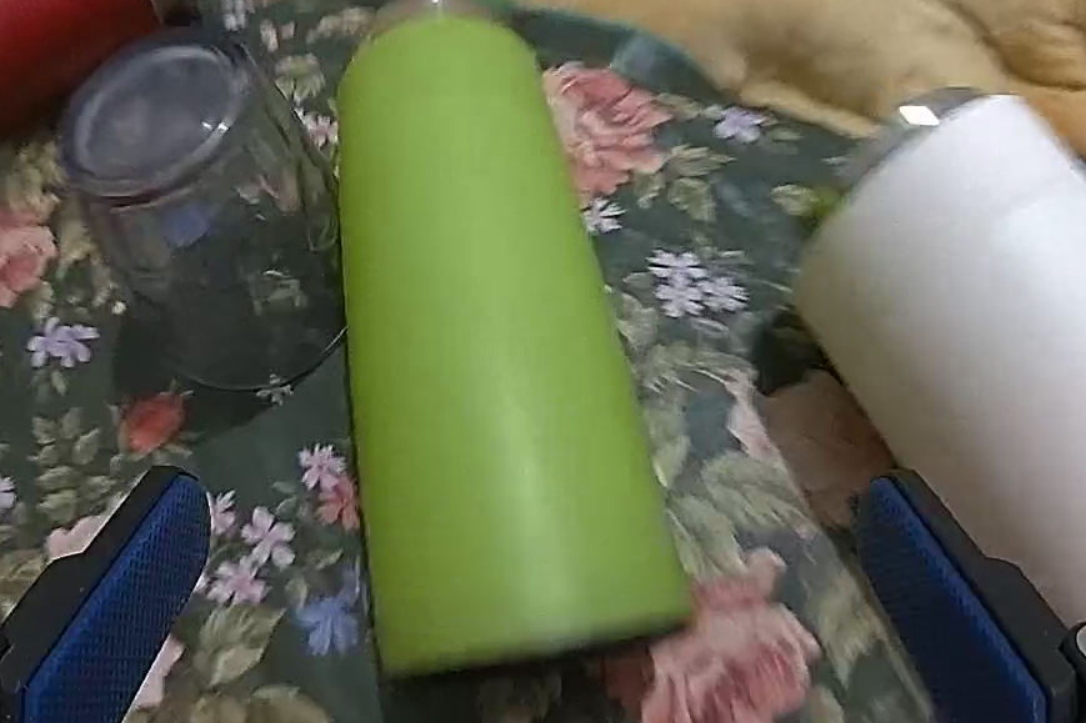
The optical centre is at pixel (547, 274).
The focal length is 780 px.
Input: Roughly where is the lime green cup relative to the camera, in centimetres? Use x right, y down, z forward for the axes and give x, y, z.
Output: -0.3, 4.3, 13.8
Input: Hey, could you tell me where the red bottle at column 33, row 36 sits relative to the gripper camera? Give me x, y, z in centimetres, with the axes defined as x right, y down, z forward.
Output: -19.6, -9.0, 25.4
